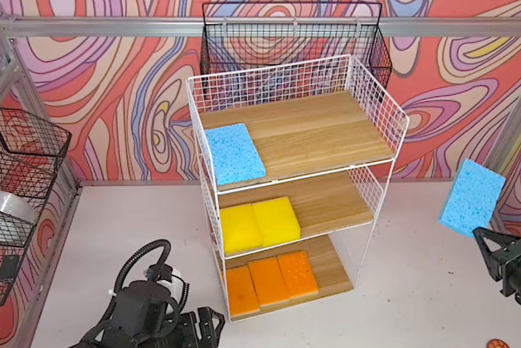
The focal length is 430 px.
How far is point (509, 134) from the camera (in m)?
1.15
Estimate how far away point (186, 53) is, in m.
0.99
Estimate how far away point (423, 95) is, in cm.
108.2
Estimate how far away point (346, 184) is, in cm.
88.2
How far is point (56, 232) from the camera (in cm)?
116.9
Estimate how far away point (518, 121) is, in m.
1.12
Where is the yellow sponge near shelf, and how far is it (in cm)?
(240, 231), 77.9 cm
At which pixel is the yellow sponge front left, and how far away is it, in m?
(276, 219), 0.794 m
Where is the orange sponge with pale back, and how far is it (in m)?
(244, 301), 0.962 m
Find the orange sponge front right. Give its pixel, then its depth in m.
(297, 270), 1.010 m
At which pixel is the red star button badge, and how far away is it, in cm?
(495, 347), 92.4 cm
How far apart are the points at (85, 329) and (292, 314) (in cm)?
50.9
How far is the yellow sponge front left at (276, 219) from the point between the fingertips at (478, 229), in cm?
34.3
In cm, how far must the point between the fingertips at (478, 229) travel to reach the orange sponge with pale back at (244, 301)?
49.3
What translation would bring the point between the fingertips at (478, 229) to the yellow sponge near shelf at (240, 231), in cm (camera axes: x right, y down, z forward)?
-39.9, 0.4, 5.5
